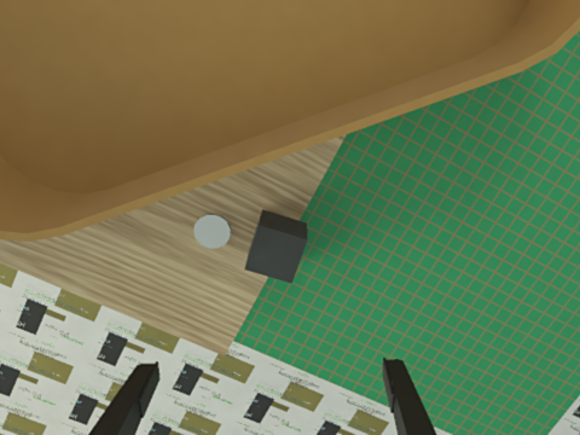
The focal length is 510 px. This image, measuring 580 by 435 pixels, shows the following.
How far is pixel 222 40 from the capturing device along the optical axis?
24.4cm

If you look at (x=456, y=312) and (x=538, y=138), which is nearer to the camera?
(x=538, y=138)

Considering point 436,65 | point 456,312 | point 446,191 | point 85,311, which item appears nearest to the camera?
point 436,65

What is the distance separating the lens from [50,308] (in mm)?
1152

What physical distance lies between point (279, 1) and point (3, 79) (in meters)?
0.136

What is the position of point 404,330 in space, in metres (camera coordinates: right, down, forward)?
(0.068, 0.067, 0.297)

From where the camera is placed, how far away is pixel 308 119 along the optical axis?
0.248 meters

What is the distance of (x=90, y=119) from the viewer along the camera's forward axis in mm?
257

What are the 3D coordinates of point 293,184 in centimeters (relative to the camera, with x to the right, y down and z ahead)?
(0.2, -1.7, 26.9)

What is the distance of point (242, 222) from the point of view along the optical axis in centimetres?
27.6

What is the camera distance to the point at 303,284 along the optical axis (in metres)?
0.288

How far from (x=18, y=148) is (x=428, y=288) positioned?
0.746ft

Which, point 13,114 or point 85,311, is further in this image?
point 85,311

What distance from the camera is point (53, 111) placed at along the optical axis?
0.256 m

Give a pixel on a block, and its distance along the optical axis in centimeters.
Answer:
(277, 247), 25.3 centimeters

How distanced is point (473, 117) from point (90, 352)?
1134mm

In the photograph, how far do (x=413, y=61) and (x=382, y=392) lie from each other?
0.642 ft

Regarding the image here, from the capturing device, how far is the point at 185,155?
0.859 ft

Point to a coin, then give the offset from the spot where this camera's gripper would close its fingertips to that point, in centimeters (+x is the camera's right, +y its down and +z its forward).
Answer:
[212,231], offset (-3.6, -3.5, 13.2)
